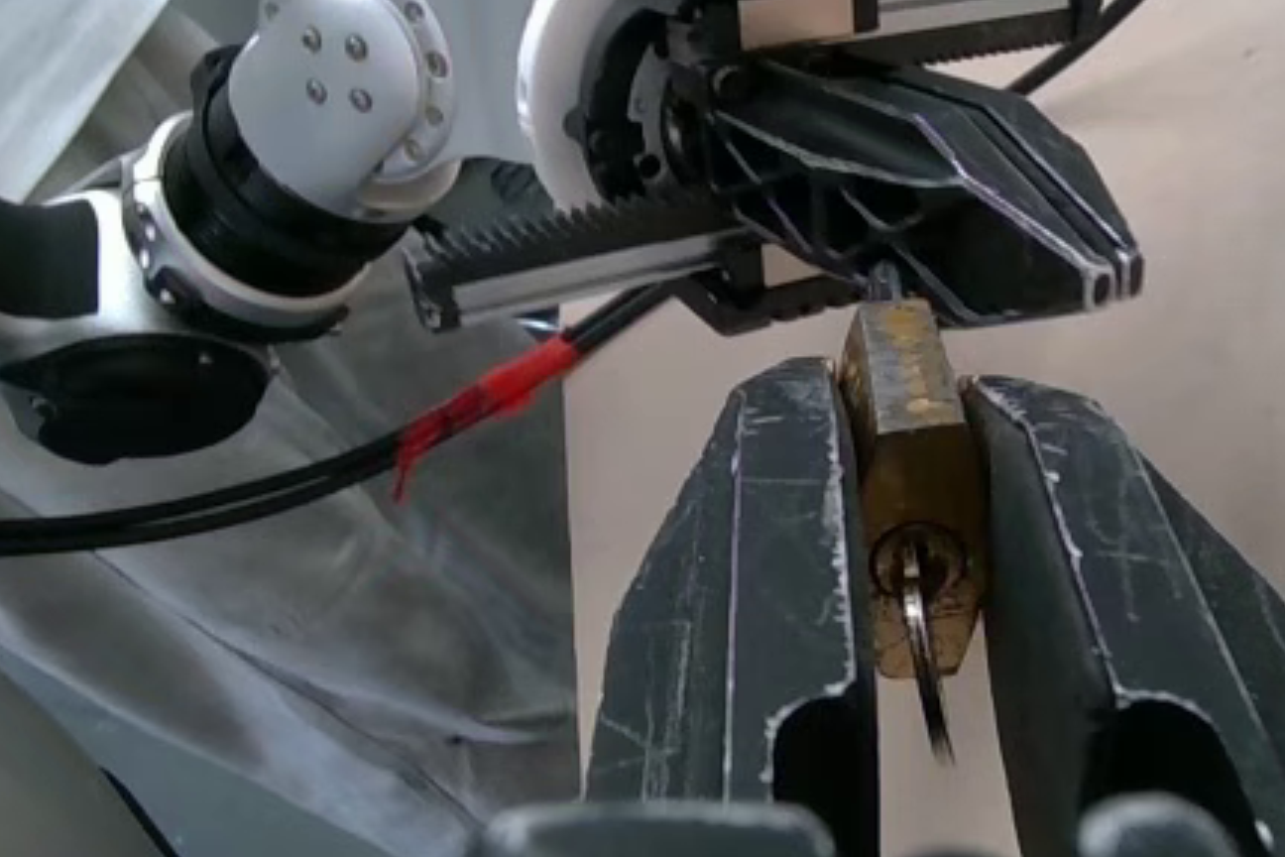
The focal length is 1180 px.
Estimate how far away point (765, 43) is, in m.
0.170
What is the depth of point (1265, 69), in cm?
29.1
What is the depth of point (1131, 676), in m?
0.062
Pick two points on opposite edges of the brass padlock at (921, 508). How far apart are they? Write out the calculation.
True size: about 3.2 cm
Edge pixels: (895, 302), (943, 674)
Size in pixels = sqrt((943 - 895)^2 + (674 - 302)^2) = 375 px
